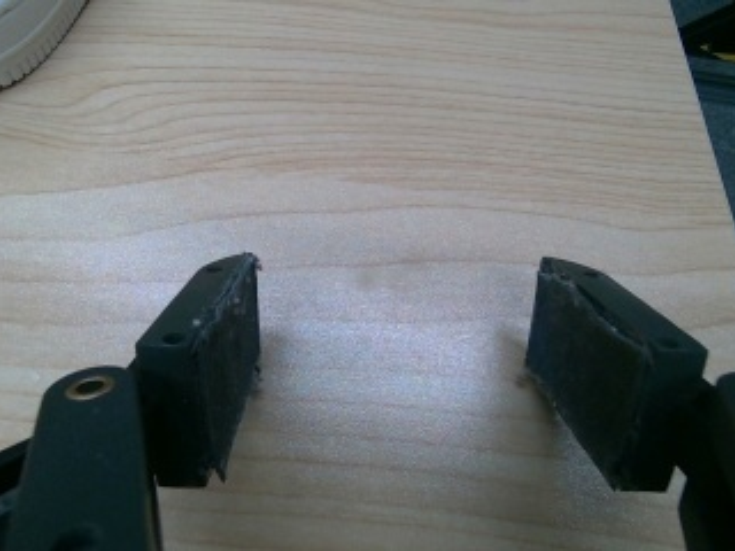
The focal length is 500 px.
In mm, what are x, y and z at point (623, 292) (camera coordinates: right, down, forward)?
(40, 3, 78)

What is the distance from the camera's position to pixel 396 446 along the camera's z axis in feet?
0.327

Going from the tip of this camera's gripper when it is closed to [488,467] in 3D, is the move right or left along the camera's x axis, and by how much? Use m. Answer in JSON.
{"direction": "right", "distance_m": 0.018}

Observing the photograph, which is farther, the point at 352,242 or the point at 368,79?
the point at 368,79

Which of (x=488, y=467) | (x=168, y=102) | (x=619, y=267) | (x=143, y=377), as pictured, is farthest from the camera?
(x=168, y=102)

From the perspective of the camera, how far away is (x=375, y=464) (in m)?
0.098

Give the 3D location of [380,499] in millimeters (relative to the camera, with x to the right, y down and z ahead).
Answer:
(2, 43, 95)

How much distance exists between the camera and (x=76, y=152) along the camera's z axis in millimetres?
133

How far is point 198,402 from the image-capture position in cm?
6.5

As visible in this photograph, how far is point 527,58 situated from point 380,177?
0.068 meters

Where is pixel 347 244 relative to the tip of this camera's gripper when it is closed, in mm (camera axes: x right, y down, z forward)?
(-11, -14, 9)

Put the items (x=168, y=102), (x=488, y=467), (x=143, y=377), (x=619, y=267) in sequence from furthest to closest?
(x=168, y=102) > (x=619, y=267) > (x=488, y=467) > (x=143, y=377)

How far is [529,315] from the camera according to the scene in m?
0.115

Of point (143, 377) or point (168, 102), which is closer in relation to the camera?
point (143, 377)

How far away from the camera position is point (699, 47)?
36.45 inches

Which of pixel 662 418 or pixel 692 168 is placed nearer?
pixel 662 418

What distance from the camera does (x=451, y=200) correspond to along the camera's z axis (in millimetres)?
129

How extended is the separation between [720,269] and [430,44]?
0.104 m

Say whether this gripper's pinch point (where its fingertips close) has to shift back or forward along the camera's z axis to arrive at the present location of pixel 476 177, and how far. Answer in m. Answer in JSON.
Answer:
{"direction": "forward", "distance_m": 0.021}

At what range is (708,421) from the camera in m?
0.061

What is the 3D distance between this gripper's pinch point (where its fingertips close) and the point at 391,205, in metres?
0.029

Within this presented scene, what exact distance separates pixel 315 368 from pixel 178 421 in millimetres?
44

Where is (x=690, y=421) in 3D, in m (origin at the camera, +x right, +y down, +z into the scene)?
(0.041, 0.019, 0.065)

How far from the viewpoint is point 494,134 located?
0.141m

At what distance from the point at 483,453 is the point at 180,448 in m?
0.060

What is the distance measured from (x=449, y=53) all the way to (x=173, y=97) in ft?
0.279

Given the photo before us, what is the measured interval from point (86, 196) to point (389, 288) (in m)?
0.081
